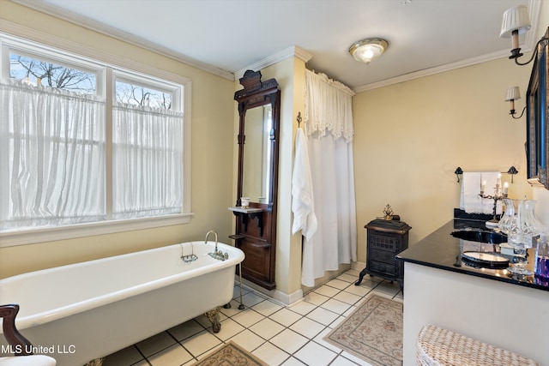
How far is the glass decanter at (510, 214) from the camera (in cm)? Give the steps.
Endpoints: (512, 199), (505, 233)
Physical span ≈ 20.3 cm
Span in pixels = √((512 − 505)² + (233 − 199)²) = 35 px
Focal length ≈ 250 px
Distance from the camera = focal length × physical span / span in pixels = 250 × 20.3 / 35 = 145.0 cm
